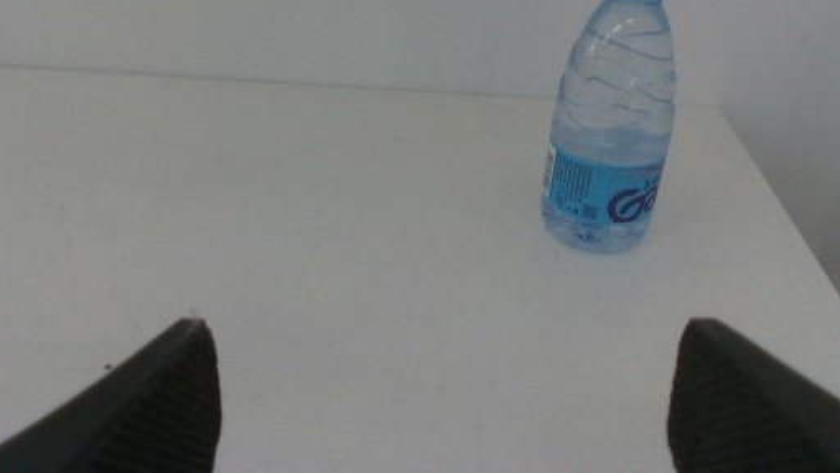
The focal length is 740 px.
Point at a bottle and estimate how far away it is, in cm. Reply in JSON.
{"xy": [613, 116], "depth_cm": 38.8}
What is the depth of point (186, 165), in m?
0.50
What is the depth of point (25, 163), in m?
0.49
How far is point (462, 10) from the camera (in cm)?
60.2
